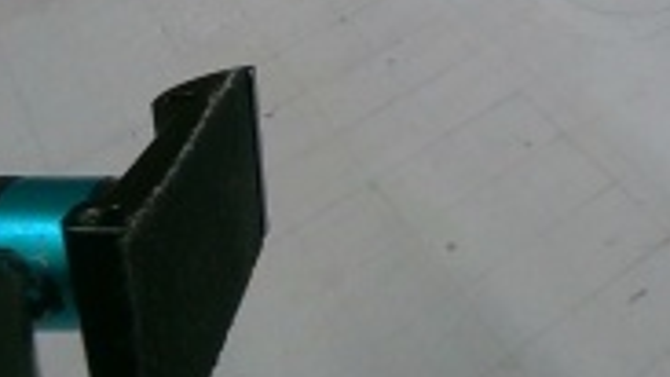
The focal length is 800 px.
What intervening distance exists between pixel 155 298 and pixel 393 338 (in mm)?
115

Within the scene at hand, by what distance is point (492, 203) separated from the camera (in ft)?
0.652

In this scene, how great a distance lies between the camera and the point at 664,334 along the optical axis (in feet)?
0.561

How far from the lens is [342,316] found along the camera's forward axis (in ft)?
0.624

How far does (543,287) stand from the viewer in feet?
0.602

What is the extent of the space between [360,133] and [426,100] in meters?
0.021

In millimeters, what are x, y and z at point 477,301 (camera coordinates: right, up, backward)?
(33, -26, -185)

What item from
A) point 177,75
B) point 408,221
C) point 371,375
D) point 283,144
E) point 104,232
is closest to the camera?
point 104,232

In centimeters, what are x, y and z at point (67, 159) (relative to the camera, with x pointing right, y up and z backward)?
(-7.5, 0.9, -23.9)

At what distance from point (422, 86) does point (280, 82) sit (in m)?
0.043

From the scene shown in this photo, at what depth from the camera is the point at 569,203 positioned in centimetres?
19.4

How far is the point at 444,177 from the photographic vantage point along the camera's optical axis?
0.206 metres

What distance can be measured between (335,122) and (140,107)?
0.199ft

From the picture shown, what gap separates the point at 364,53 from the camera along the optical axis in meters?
0.237

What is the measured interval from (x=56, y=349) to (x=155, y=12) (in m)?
0.115

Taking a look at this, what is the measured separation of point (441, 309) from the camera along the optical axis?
0.186 metres

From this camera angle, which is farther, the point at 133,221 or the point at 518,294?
the point at 518,294

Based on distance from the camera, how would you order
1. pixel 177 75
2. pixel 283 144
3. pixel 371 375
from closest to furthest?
1. pixel 371 375
2. pixel 283 144
3. pixel 177 75

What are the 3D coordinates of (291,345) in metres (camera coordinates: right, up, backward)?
(-0.009, -0.035, -0.189)

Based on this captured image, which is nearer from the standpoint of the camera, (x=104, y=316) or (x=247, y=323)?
(x=104, y=316)

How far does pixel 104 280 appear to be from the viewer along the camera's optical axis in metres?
0.073

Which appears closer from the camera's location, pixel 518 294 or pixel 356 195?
pixel 518 294

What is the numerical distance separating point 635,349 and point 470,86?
0.086 metres
